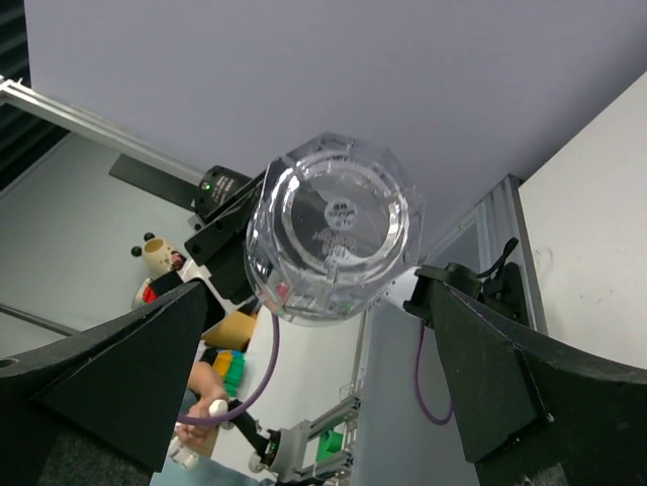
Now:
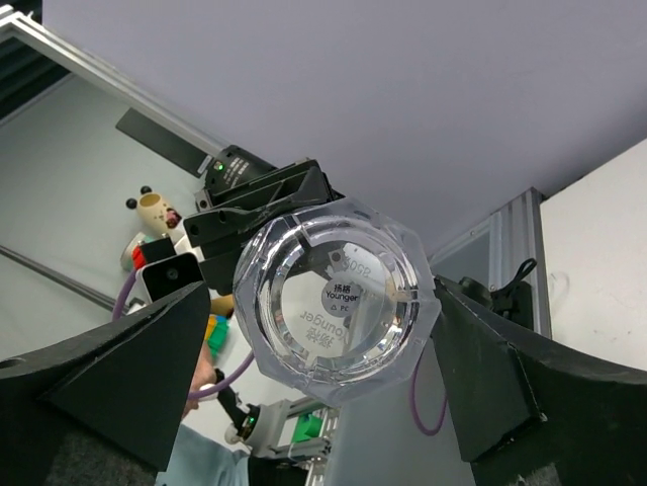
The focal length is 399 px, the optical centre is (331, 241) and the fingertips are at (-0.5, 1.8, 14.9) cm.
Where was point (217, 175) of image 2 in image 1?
[206, 194]
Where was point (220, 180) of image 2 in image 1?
[209, 199]
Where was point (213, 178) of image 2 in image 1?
[202, 198]
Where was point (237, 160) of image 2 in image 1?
[222, 178]
